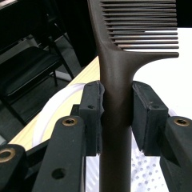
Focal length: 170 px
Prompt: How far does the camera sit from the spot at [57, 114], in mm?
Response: The camera is 354 millimetres from the spot at [57, 114].

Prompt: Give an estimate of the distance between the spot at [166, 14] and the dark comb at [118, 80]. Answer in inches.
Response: ~1.9 inches

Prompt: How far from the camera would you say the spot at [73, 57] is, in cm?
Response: Depth: 193.0 centimetres.

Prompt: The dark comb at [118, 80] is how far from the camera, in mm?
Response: The depth is 98 millimetres.

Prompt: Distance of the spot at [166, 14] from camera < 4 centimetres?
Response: No

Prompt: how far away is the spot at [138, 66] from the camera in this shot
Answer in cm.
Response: Depth: 9.9 centimetres.

